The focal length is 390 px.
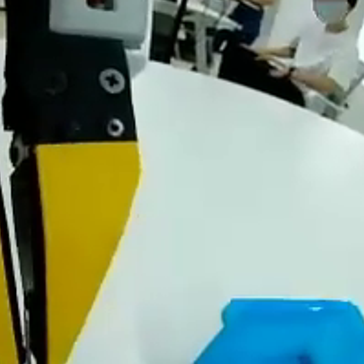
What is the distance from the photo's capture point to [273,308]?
0.680 feet

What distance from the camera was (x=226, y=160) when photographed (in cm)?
45.7

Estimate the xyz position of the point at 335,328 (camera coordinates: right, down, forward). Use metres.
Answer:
(0.114, 0.090, 0.241)

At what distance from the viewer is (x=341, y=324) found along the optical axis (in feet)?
0.786

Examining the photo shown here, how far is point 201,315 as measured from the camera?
0.249 meters

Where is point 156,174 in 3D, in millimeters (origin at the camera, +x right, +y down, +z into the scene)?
(-24, -7, 369)

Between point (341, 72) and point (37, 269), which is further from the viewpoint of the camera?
point (341, 72)

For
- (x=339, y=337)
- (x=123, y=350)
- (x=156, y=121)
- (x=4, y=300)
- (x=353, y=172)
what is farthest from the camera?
(x=353, y=172)

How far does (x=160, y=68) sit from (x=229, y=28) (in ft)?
5.080

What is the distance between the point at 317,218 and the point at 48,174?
42.3 cm

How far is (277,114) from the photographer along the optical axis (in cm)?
72.8

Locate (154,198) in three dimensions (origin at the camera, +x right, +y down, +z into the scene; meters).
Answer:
(-0.024, 0.014, 0.335)

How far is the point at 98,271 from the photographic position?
0.070 m

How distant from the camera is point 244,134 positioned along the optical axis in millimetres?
559

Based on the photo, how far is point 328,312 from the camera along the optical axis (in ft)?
0.764

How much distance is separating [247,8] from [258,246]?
6.932 ft

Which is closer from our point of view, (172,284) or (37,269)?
(37,269)

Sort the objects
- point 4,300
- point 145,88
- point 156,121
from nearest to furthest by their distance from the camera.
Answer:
point 4,300 < point 156,121 < point 145,88

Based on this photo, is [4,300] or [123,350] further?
[123,350]

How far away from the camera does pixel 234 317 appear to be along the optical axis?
186 millimetres

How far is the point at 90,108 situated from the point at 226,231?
0.277m

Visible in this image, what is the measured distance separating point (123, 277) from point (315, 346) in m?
0.148

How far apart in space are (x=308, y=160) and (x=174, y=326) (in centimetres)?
43.3
